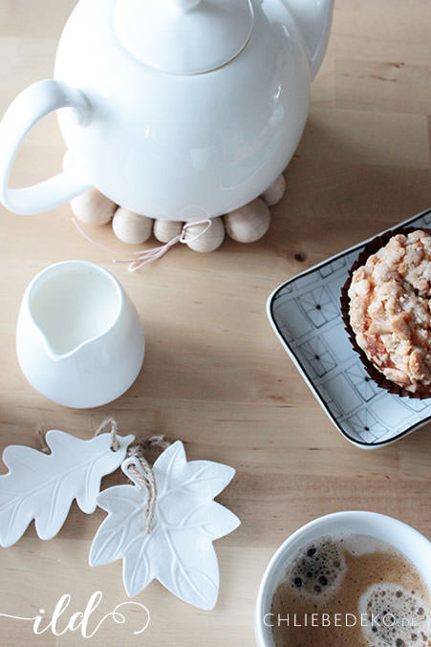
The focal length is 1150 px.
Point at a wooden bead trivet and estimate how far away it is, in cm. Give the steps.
Location: (168, 230)
Edge pixels: (76, 217), (269, 221)
Size in pixels = √((269 − 76)² + (221 − 217)²) = 193 px
True size ≈ 14.5 cm
Depth = focal length × true size ÷ size in pixels = 1150 × 14.5 ÷ 193 = 86.4 cm
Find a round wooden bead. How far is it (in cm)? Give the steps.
Location: (248, 222)
Edge pixels: (228, 235), (269, 208)
Size in pixels = √((269 − 228)² + (235 − 208)²) = 49 px
True size ≈ 3.6 cm
Depth = focal length × true size ÷ size in pixels = 1150 × 3.6 ÷ 49 = 84.5 cm
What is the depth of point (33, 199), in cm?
80.6
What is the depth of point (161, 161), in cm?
75.0
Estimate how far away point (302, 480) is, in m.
0.83
